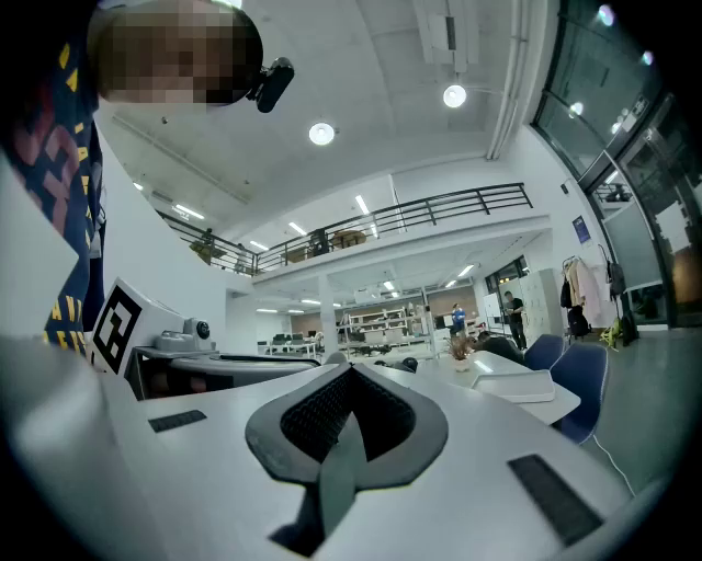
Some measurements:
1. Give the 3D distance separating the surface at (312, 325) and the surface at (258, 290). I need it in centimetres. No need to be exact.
401 centimetres or so.
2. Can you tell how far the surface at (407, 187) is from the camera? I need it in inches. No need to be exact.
About 154 inches.
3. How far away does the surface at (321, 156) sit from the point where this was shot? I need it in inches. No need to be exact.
The surface at (321, 156) sits about 157 inches away.
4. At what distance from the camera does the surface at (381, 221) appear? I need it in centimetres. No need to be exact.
404 centimetres from the camera.
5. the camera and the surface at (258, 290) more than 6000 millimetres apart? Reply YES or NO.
NO
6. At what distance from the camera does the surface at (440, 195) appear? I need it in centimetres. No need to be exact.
Somewhere near 342 centimetres.
